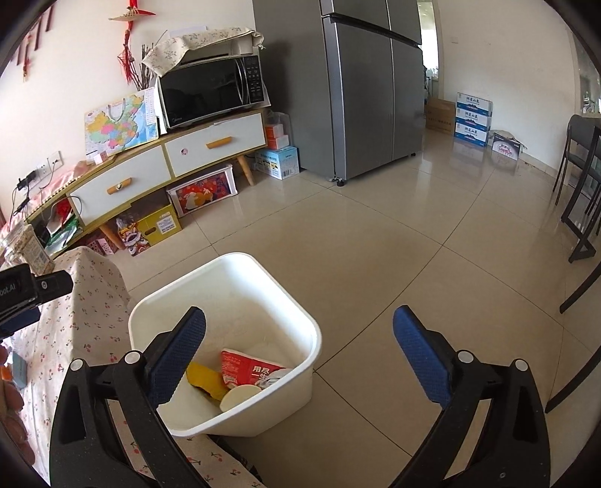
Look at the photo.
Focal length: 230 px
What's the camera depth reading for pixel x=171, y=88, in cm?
64.1 centimeters.
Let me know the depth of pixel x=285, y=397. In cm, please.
23.6 centimeters.
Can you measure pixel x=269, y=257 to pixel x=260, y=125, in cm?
67.5 centimeters.
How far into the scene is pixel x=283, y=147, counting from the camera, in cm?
116.3 centimeters.
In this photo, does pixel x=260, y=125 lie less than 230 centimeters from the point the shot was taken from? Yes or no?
Yes.
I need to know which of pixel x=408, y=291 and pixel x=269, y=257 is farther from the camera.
Pixel x=269, y=257.
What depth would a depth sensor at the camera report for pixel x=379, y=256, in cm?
69.0 centimeters.
